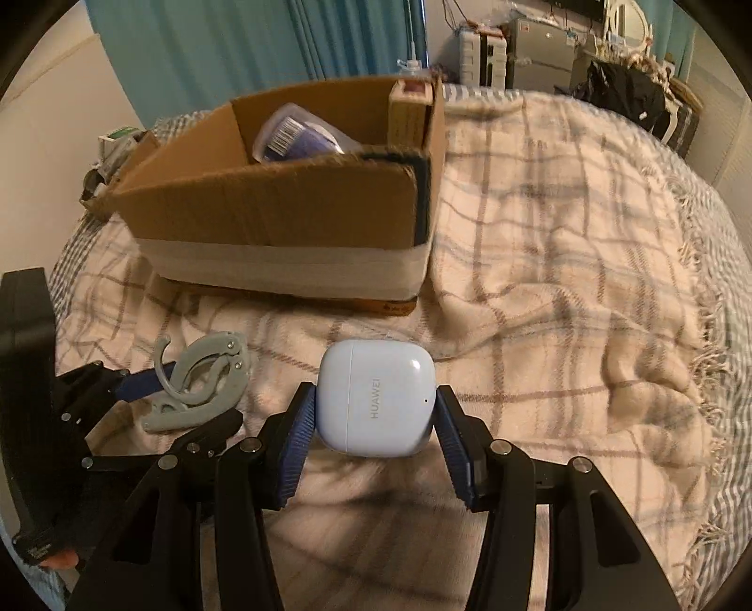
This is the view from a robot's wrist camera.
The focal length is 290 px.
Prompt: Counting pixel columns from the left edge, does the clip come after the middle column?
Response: No.

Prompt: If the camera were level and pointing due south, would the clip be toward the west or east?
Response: East.

